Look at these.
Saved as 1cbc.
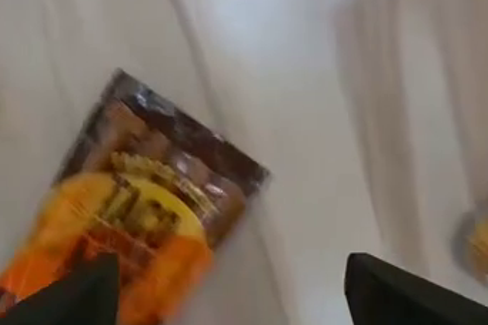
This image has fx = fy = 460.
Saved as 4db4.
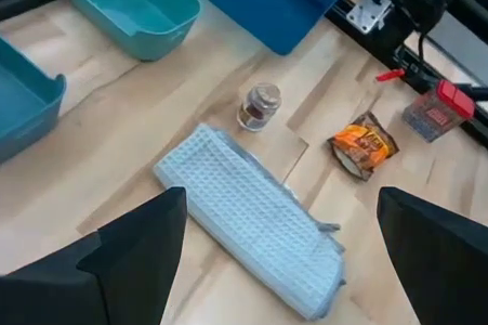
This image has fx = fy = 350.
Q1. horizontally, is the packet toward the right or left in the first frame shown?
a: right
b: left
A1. b

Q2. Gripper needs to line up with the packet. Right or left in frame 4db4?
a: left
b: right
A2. b

